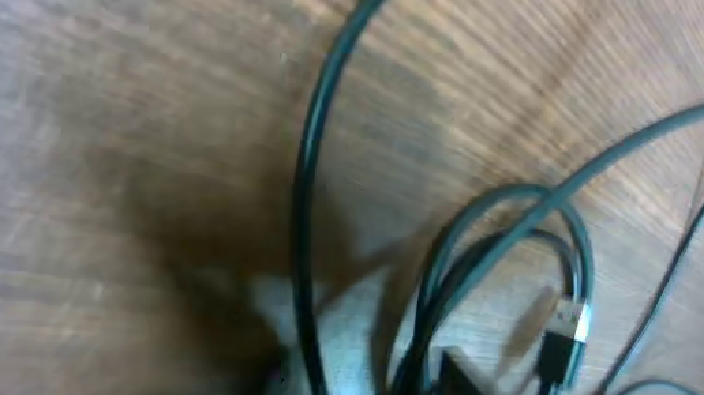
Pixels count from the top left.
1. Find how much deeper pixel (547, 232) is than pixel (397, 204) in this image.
1.4 inches
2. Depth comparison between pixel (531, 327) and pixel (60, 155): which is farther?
pixel (531, 327)
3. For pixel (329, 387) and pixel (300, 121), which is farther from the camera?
pixel (329, 387)
